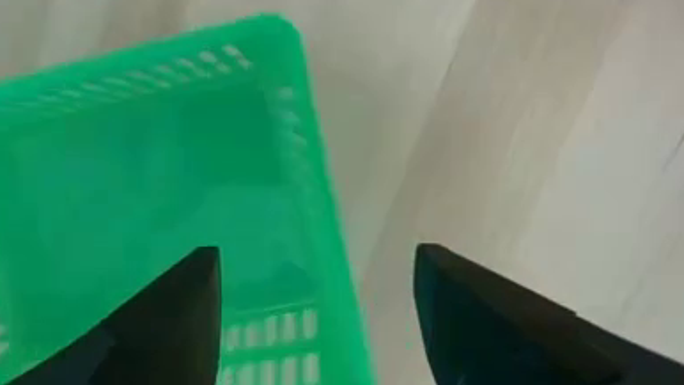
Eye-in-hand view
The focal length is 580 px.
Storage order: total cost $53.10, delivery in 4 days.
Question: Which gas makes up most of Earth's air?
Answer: Nitrogen

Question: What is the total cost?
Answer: The total cost is $53.10.

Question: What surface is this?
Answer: It is a pale surface that looks like wood.

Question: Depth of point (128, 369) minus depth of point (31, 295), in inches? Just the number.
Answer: -5.9

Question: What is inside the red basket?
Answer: The basket is green, not red, and looks empty.

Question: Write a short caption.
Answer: A gripper's dark fingers hover over the edge of a green plastic basket.

